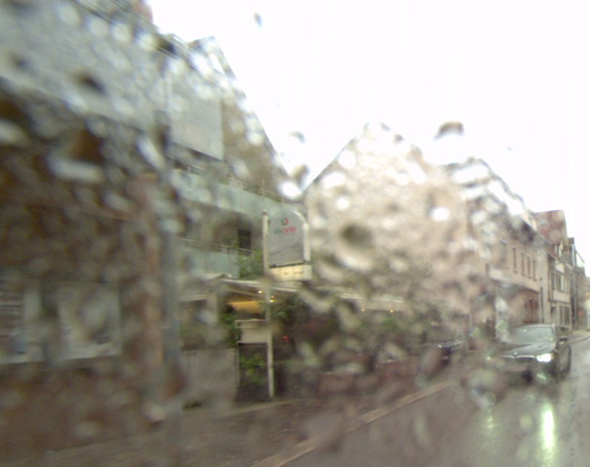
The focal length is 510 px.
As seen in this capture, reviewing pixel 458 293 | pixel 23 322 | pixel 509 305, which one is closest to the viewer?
pixel 23 322

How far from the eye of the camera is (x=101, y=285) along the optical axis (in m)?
7.62

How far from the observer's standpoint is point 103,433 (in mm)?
7401

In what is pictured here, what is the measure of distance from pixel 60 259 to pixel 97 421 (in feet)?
6.89

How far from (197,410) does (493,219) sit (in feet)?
58.0

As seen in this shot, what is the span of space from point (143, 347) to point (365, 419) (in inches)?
141

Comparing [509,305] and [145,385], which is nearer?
[145,385]

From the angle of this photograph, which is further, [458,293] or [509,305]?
[509,305]

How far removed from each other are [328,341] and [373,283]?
7.95 metres

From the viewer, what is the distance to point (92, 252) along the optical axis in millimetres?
7779

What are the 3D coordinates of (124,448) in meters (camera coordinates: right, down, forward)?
(-2.22, 2.98, 7.61)

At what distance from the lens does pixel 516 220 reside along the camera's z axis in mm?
25513

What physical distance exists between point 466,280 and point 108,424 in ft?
55.6

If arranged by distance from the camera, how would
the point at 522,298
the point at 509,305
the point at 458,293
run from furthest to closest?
the point at 522,298, the point at 509,305, the point at 458,293

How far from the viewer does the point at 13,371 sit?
6856 mm

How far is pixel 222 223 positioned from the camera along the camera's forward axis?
83.0 feet

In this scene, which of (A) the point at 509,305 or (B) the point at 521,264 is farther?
(B) the point at 521,264

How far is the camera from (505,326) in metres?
22.0

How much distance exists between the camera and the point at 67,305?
293 inches

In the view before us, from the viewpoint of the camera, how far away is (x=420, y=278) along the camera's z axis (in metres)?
22.4

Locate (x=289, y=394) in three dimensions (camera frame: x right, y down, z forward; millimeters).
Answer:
(-63, 3937, 12738)

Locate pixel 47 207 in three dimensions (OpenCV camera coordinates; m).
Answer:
(-2.77, -0.22, 7.44)

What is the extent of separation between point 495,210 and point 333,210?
310 inches
